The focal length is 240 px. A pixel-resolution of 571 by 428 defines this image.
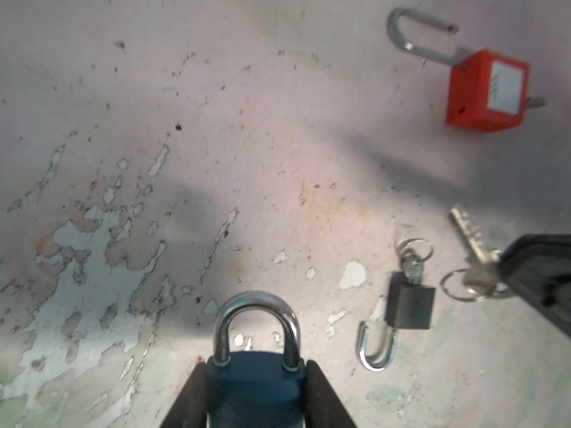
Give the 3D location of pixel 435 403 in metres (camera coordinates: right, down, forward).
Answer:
(0.121, 0.144, 0.201)

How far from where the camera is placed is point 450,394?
0.208 metres

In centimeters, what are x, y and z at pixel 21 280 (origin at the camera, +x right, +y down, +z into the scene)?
(-11.9, 2.7, 9.1)

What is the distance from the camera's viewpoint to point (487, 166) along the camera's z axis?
0.215 meters

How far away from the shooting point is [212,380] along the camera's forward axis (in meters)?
0.077

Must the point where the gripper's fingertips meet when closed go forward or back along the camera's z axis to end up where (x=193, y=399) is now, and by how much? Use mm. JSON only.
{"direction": "back", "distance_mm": 22}

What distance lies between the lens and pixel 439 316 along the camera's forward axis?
20.0cm

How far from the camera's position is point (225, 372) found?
0.079 metres

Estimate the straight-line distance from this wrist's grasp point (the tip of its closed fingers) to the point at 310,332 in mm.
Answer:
71

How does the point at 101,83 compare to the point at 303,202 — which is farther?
the point at 303,202

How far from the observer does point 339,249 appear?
0.160 m

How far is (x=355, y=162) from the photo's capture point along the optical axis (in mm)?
164

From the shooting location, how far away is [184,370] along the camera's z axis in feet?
0.392

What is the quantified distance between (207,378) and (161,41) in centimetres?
14.2

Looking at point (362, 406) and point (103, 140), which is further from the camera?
point (362, 406)

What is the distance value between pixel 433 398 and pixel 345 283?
0.130 meters

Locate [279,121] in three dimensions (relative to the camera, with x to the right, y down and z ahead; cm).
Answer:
(-0.4, -4.9, 14.3)

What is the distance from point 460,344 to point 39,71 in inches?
12.45

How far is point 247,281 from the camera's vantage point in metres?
0.135

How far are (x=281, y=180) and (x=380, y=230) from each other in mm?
79

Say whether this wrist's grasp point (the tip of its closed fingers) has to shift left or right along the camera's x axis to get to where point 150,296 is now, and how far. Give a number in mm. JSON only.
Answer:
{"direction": "left", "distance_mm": 57}

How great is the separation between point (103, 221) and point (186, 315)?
2.39 inches

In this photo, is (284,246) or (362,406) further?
(362,406)

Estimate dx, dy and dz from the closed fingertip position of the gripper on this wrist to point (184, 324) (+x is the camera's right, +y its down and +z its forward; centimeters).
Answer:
(-4.1, -0.2, 3.1)

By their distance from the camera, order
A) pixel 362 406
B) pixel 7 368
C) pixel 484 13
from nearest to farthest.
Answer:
pixel 7 368 < pixel 362 406 < pixel 484 13

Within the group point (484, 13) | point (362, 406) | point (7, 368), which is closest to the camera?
point (7, 368)

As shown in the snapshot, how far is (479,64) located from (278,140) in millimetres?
140
